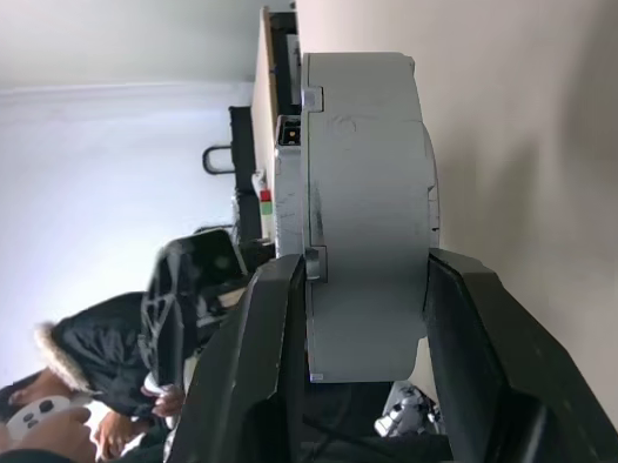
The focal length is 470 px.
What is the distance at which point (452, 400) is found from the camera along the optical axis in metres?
0.079

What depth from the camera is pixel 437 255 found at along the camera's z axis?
93mm

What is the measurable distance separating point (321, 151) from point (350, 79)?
2.2 centimetres

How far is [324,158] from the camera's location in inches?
3.82

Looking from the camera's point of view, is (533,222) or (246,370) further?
(533,222)

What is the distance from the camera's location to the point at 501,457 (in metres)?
0.066

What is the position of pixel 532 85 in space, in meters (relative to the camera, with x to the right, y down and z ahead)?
(0.084, -0.055, 0.171)

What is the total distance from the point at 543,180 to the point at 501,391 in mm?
132

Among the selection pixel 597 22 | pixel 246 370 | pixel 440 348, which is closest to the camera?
pixel 246 370

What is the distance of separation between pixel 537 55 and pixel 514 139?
33 mm

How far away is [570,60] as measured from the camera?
0.501 feet

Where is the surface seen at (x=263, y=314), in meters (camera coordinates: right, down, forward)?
(-0.007, 0.013, 0.072)

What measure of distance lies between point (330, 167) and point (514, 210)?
0.125 m

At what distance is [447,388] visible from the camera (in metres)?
0.082

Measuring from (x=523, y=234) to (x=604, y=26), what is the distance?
0.265 ft

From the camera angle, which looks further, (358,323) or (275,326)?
(358,323)

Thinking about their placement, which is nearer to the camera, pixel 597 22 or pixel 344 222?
pixel 344 222

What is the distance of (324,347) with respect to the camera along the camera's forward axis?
105 millimetres

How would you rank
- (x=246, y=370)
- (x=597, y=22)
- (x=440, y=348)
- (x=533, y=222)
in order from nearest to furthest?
1. (x=246, y=370)
2. (x=440, y=348)
3. (x=597, y=22)
4. (x=533, y=222)

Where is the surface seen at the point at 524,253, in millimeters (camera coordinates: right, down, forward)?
(88, 9, 188)

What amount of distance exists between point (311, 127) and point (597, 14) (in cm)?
10.8

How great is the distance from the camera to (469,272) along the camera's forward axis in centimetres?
8.3

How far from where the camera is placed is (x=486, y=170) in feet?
0.684
